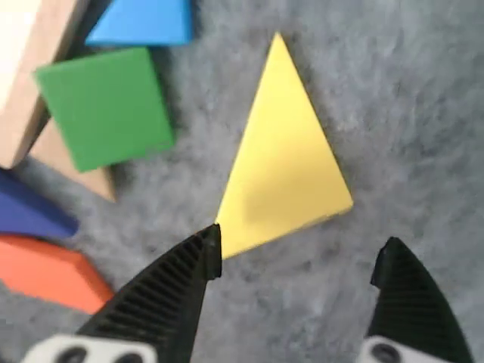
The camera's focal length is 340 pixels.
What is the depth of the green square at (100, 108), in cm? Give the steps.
True size: about 3.6 cm
Edge pixels: (56, 122), (160, 91)
Apparent size = sqrt((160 - 56)^2 + (122 - 91)^2) = 109 px
Distance from the camera = focal length * true size / apparent size = 340 * 3.6 / 109 = 11.2 cm
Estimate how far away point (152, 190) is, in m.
0.144
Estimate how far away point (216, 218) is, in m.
0.148
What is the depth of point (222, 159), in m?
0.136
